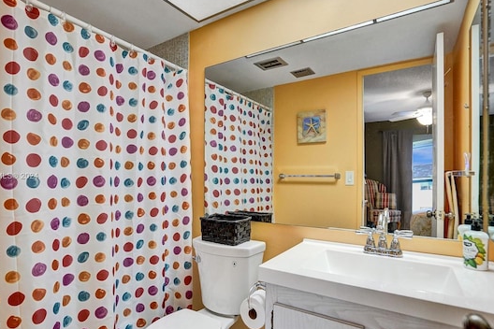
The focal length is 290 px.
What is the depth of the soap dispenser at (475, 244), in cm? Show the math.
Edges: (475, 219), (475, 270)
Real span ≈ 18.5 cm
Span in the image = 270 − 219 = 51 px
Depth = focal length × real span ÷ span in the image = 290 × 18.5 ÷ 51 = 105.2 cm
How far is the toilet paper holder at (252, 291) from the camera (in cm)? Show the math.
Edges: (262, 283), (247, 305)
Real span ≈ 12.9 cm
Span in the image = √((262 − 247)² + (305 − 283)²) = 27 px
Depth = focal length × real span ÷ span in the image = 290 × 12.9 ÷ 27 = 138.6 cm
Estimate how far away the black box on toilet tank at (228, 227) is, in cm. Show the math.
Edges: (200, 228), (250, 230)
Real span ≈ 29.1 cm
Span in the image = √((250 − 200)² + (230 − 228)²) = 50 px
Depth = focal length × real span ÷ span in the image = 290 × 29.1 ÷ 50 = 168.8 cm
